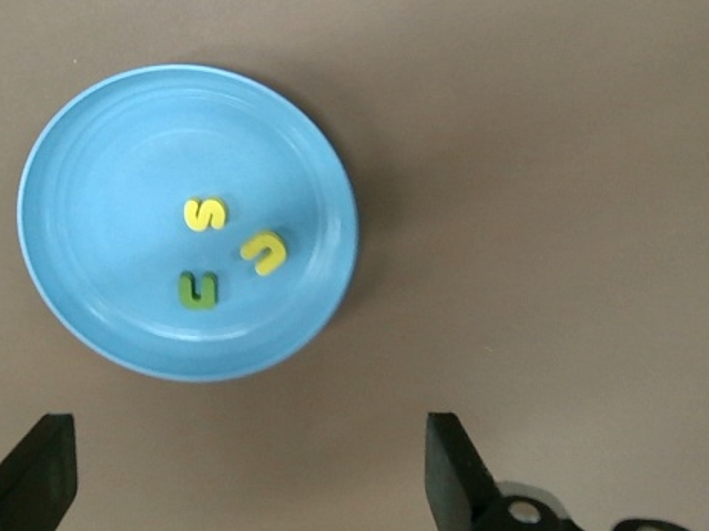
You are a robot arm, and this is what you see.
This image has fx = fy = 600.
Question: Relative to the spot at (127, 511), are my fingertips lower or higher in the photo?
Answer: higher

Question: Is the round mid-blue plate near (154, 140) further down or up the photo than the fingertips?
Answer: up

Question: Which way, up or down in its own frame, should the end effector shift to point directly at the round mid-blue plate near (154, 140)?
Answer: up

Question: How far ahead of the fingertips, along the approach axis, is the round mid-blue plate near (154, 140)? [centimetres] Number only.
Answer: 19.3

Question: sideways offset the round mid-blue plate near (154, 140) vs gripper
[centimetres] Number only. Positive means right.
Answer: -7.0

